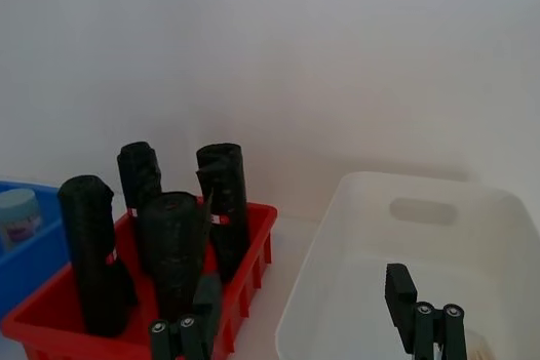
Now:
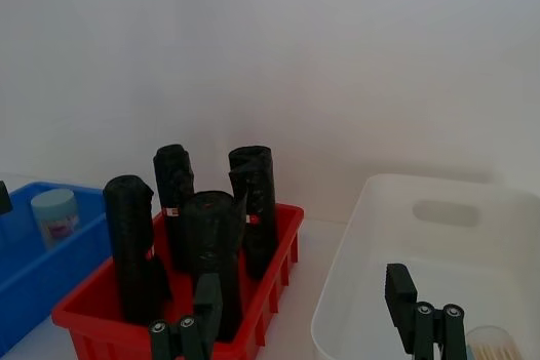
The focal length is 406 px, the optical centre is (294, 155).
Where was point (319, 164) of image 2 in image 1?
[295, 161]
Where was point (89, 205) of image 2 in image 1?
[52, 206]
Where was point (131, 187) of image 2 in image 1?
[89, 188]
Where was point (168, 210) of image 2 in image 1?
[134, 211]
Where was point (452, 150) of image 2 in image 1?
[429, 147]
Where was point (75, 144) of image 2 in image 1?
[40, 140]
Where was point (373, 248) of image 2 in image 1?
[348, 248]
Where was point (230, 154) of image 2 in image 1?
[198, 152]
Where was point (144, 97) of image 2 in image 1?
[112, 92]
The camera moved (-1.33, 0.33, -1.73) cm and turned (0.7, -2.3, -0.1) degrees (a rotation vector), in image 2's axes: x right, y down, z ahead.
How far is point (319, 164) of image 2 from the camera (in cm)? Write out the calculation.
Match in image 1: (295, 161)
Lens distortion: small
With the camera's turn undone = (295, 161) rotated by (-0.7, 2.3, 0.1) degrees = (311, 166)
Parallax in x = 311 - 319 = -8 px, too small to triangulate
Estimated depth ~ 59.5 cm
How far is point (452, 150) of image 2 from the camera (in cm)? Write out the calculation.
Match in image 1: (429, 147)
Lens distortion: small
With the camera's turn undone = (429, 147) rotated by (-0.7, 2.3, 0.1) degrees = (447, 152)
Parallax in x = 447 - 452 = -5 px, too small to triangulate
Estimated depth ~ 53.2 cm
